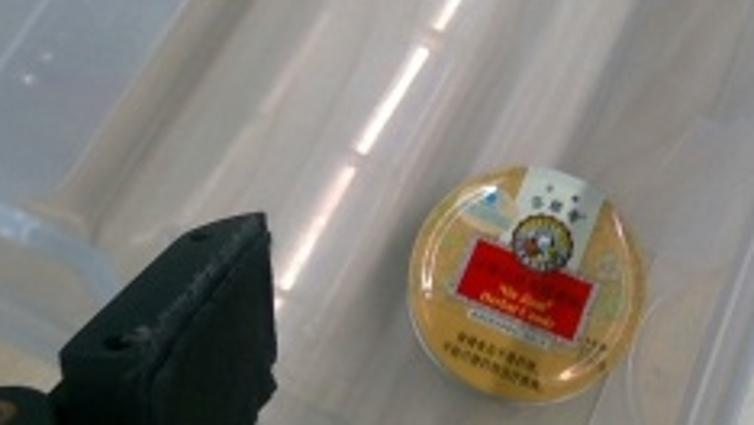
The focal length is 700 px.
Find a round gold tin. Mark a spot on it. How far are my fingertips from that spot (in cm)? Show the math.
Where the fingertips would meet: pixel (523, 259), depth ~ 11.4 cm
Round gold tin: pixel (523, 278), depth ~ 20.5 cm
Ahead = object depth - fingertip depth = 20.5 - 11.4 = 9.1 cm
Right of the fingertips ~ 0.8 cm
Down from the fingertips ~ 1.2 cm
Total distance = sqrt(ahead**2 + right**2 + down**2) = sqrt(9.1**2 + 0.8**2 + 1.2**2) = 9.2 cm
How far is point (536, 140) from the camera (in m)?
0.249
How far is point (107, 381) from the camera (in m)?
0.065
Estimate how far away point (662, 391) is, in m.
0.222
